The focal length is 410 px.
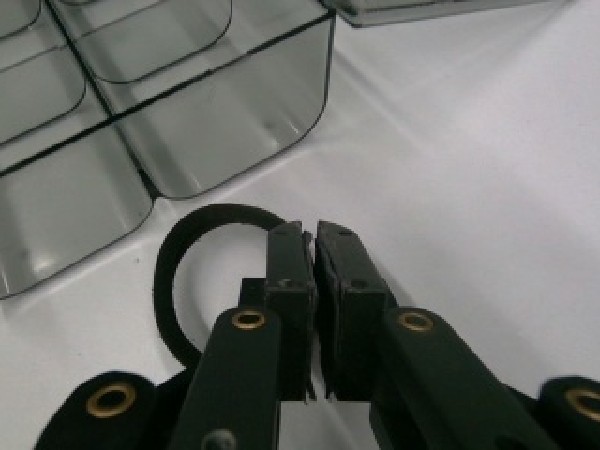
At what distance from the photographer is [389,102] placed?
0.15 m

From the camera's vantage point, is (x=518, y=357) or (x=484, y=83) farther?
(x=484, y=83)

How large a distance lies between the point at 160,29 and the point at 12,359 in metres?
0.14

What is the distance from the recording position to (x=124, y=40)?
165mm

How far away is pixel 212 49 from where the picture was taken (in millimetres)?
161

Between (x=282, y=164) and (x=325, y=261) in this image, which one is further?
(x=282, y=164)

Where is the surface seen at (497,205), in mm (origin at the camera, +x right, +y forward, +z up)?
(59, 128, 6)

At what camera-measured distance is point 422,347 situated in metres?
0.06

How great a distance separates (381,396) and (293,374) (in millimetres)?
15

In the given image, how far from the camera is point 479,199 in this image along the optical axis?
12.9 centimetres

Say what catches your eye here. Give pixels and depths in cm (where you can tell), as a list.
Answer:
- box wall (227, 132): 11.3 cm
- black ring (180, 248)

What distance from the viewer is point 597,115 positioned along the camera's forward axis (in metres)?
0.14

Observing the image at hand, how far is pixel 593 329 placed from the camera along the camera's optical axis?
11.1 centimetres

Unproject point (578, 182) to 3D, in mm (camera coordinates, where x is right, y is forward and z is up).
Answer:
(85, 132, 13)

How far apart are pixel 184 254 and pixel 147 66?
85mm

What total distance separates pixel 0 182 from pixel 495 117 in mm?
147

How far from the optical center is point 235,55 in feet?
0.52

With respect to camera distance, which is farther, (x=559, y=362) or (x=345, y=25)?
(x=345, y=25)
